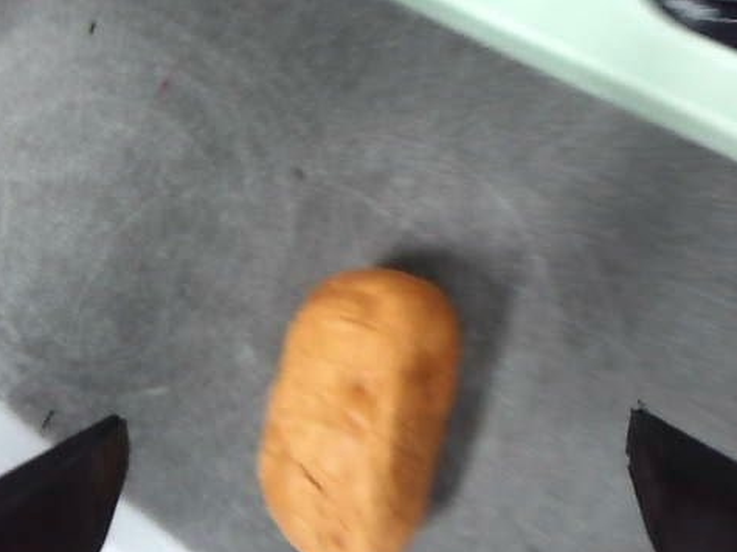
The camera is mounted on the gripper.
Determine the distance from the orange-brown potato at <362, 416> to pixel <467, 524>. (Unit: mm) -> 68 millimeters.
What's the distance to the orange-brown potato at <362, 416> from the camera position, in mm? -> 192 millimeters.
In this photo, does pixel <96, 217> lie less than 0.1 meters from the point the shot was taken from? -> No.
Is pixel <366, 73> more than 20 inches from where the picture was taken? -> No.
